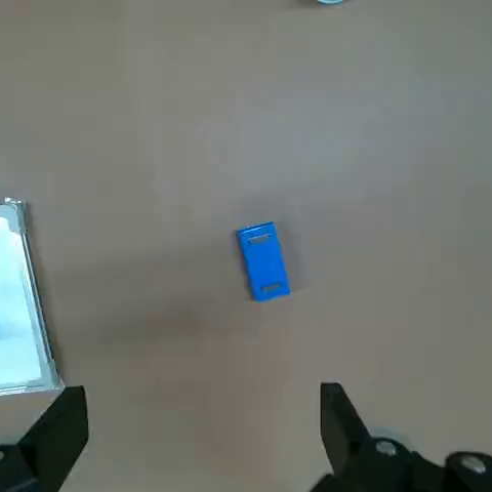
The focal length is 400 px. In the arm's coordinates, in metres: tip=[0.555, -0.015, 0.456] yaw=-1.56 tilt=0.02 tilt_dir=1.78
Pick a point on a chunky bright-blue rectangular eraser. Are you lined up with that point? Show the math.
Chunky bright-blue rectangular eraser: at (258, 240)
Spot straight below the gripper: (231, 248)
Error right in the image ~ 0.040 m
Error up in the image ~ 0.016 m
Image right, in the arm's axes = (cos(yaw), sin(yaw)) = (cos(-1.56), sin(-1.56)) = (0.011, -1.000)
Image up, in the arm's axes = (-sin(yaw), cos(yaw)) = (1.000, 0.011)
Move = error right * image right + error up * image up = 0.040 * (0.011, -1.000) + 0.016 * (1.000, 0.011) = (0.016, -0.040) m
New position = tip + move = (0.555, -0.015) + (0.016, -0.040) = (0.571, -0.055) m
Distance to move = sqrt(0.016**2 + (-0.040)**2) = 0.043 m
Lined up (within 0.02 m)? 0.043 >= 0.02, so no
